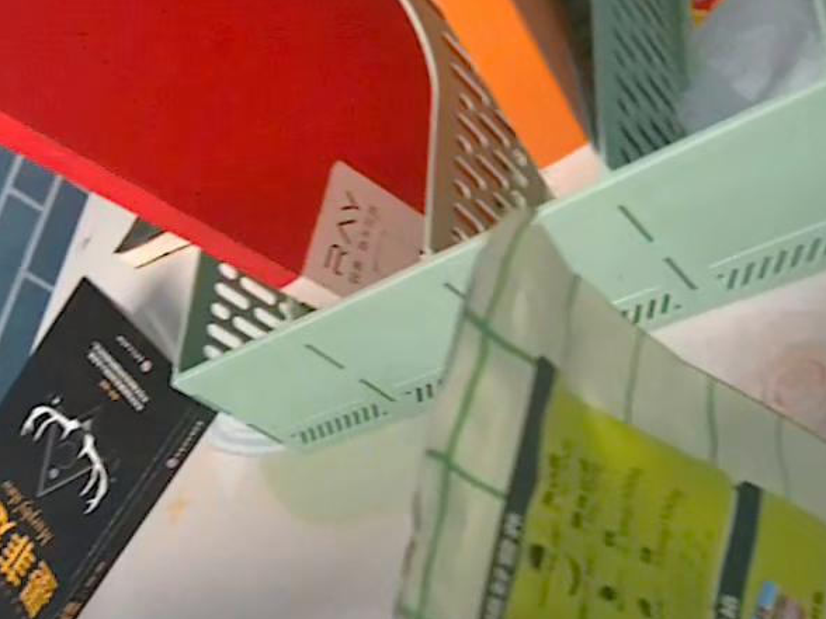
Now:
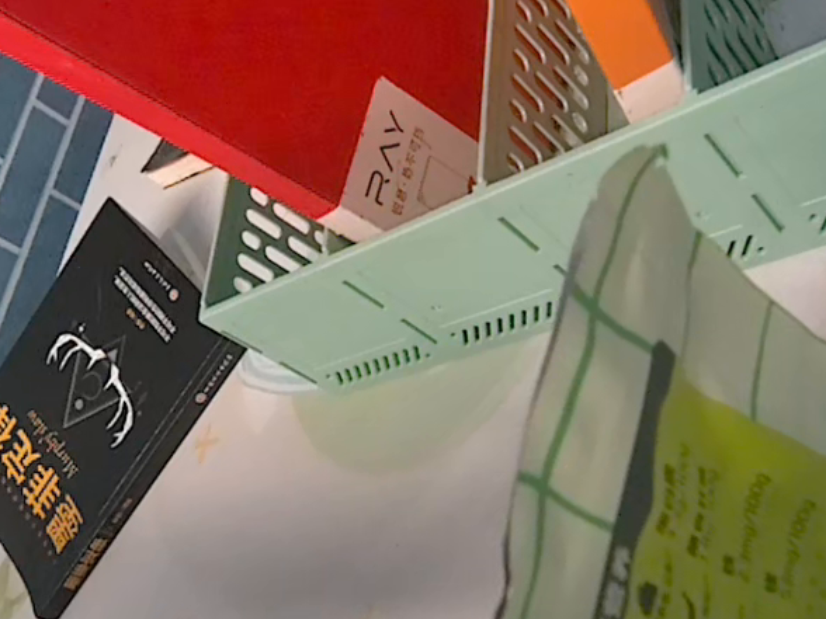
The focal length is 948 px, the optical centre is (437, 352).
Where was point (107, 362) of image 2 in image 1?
[81, 432]
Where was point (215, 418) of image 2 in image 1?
[186, 482]
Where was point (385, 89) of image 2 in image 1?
[342, 170]
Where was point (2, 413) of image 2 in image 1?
out of view
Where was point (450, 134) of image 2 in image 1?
[400, 210]
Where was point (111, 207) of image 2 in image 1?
[85, 286]
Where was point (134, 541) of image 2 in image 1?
[107, 601]
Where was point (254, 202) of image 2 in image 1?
[223, 276]
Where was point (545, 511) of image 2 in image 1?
[449, 480]
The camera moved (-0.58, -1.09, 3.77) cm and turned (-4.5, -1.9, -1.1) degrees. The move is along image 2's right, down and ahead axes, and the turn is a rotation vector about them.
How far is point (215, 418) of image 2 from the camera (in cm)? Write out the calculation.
Same point in image 1: (186, 482)
Lens distortion: small, but non-square pixels can throw off triangulation
Estimated depth ≈ 56.5 cm
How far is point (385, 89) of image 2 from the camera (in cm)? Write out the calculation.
Same point in image 1: (342, 170)
Lens distortion: small, but non-square pixels can throw off triangulation
Estimated depth ≈ 39.5 cm
